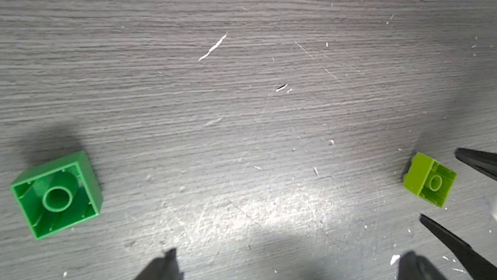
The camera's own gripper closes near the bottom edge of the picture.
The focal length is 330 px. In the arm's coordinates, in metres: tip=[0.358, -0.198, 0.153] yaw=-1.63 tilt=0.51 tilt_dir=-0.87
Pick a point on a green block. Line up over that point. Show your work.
Green block: at (57, 193)
Where the gripper would land: (206, 147)
Error right in the picture ≈ -0.083 m
Error up in the picture ≈ -0.011 m
Picture right, in the arm's axes = (cos(yaw), sin(yaw)) = (cos(-1.63), sin(-1.63)) = (-0.059, -0.998)
Picture up, in the arm's axes = (-sin(yaw), cos(yaw)) = (0.998, -0.059)
Move = error right × picture right + error up × picture up = -0.083 × (-0.059, -0.998) + (-0.011) × (0.998, -0.059) = (-0.006, 0.083) m
Target = tip + move = (0.358, -0.198) + (-0.006, 0.083) = (0.352, -0.115) m
Distance to move = √((-0.006)² + 0.083²) = 0.083 m
Lined up already (within 0.02 m)? 0.083 ≥ 0.02, so no
